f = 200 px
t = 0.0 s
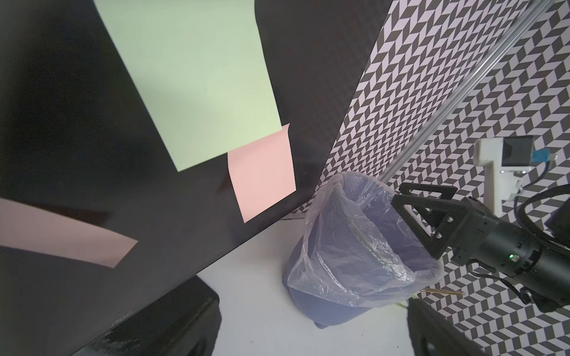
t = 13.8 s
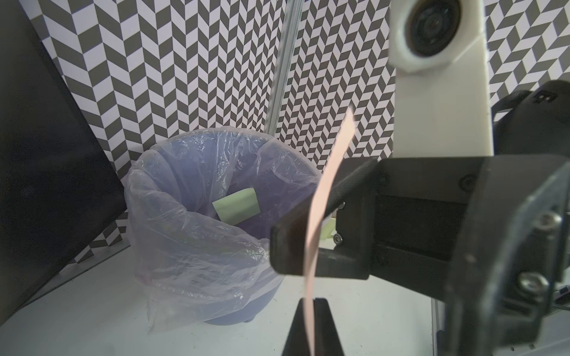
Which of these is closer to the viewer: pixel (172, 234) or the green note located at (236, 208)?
Pixel (172, 234).
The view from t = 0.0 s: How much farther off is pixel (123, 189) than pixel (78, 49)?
3.8 centimetres.
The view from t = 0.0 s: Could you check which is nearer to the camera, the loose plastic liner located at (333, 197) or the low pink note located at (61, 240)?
The low pink note.
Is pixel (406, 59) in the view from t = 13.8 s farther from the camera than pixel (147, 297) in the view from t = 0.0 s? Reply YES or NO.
NO.
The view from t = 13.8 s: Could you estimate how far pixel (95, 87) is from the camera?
31.4 centimetres.
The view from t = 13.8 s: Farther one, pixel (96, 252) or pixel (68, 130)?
Pixel (96, 252).
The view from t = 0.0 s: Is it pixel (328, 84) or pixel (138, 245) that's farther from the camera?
Pixel (328, 84).
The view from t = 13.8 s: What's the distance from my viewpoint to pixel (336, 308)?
46.5 centimetres.
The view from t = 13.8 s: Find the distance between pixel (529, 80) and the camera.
43.2 centimetres.
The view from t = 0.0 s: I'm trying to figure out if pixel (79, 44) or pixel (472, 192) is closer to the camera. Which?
Pixel (79, 44).
